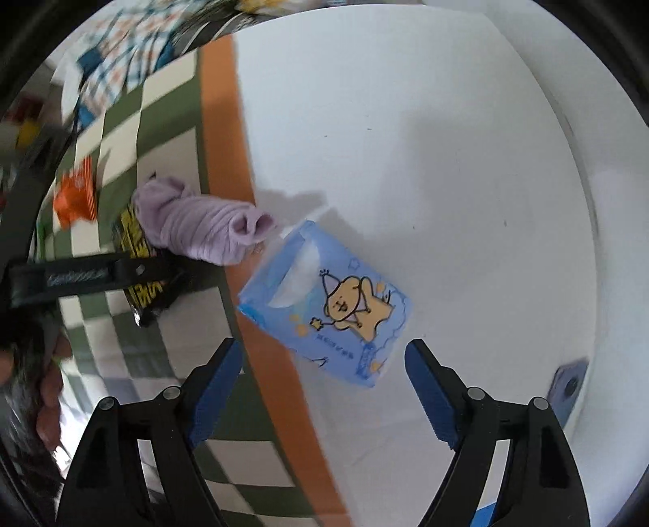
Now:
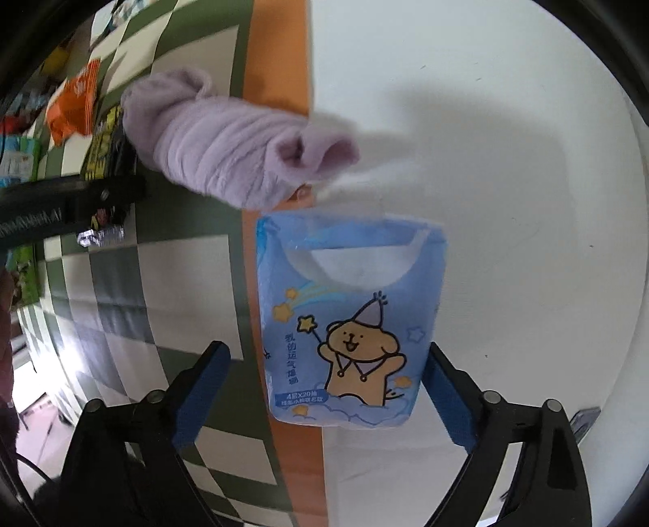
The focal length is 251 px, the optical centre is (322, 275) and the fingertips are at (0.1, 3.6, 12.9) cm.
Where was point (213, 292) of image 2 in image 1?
[215, 326]
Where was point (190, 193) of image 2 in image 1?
[187, 263]
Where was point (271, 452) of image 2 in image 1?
[280, 453]
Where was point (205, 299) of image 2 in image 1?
[210, 333]
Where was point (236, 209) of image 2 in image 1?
[219, 266]
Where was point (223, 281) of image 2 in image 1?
[220, 317]
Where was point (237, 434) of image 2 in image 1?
[248, 440]
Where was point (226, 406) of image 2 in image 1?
[236, 415]
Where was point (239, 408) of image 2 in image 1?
[246, 414]
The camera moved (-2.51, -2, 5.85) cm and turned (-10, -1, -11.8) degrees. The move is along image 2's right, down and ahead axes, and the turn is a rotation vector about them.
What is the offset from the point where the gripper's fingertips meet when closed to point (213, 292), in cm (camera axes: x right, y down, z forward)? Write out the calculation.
In image 1: (215, 326)
Lens distortion: too large to triangulate
Depth ~ 13.6 cm
Right of the camera ~ -6.3 cm
Down from the camera ~ 1.0 cm
Offset = (right, down, depth) - fingertips = (-6.3, 1.0, 13.6) - (0.1, 3.6, 12.9) = (-6.4, -2.6, 0.7) cm
Between the fingers? no
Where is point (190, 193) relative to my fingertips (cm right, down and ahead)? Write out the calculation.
In image 1: (187, 263)
Lens distortion: too large to triangulate
Depth ~ 12.5 cm
Right of the camera ~ -7.6 cm
Down from the camera ~ -4.7 cm
Offset = (right, down, depth) - fingertips = (-7.6, -4.7, 12.5) - (0.1, 3.6, 12.9) = (-7.7, -8.3, -0.4) cm
Between the fingers? no
